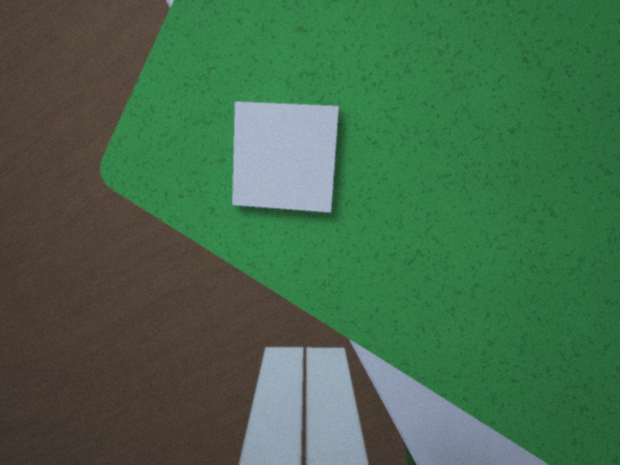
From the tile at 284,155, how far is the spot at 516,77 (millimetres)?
I get 117 mm.
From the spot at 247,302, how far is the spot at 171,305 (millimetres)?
I get 269 mm.
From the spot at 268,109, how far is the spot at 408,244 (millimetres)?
I get 100 mm.
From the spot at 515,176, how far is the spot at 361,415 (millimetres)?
I get 1230 mm.
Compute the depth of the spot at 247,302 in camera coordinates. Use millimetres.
The depth is 1209 mm.
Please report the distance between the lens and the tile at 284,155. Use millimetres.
I'd estimate 186 mm.
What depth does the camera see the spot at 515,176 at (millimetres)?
179 mm.
